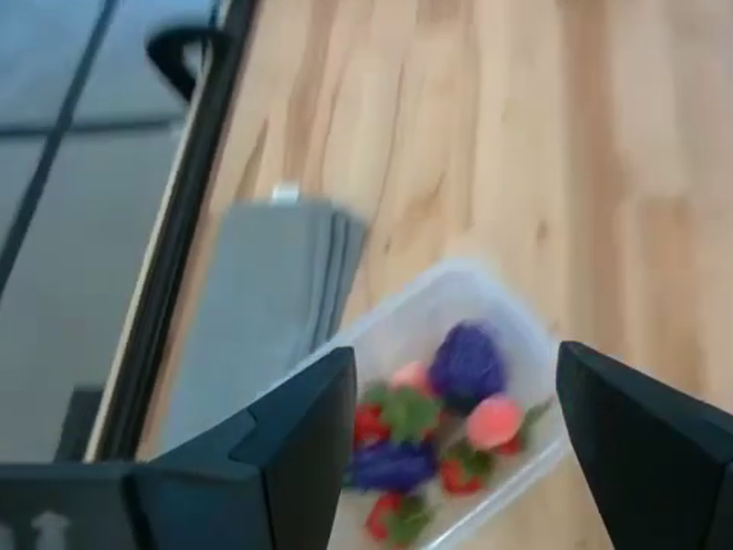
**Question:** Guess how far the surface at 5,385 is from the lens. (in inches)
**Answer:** 65.6 in

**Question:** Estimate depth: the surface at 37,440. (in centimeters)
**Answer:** 155.0 cm

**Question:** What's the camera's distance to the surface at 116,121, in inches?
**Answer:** 79.9 in

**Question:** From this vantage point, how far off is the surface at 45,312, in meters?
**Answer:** 1.740 m

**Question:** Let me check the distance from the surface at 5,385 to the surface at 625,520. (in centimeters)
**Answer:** 201.4 cm

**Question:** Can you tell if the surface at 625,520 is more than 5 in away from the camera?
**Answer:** no

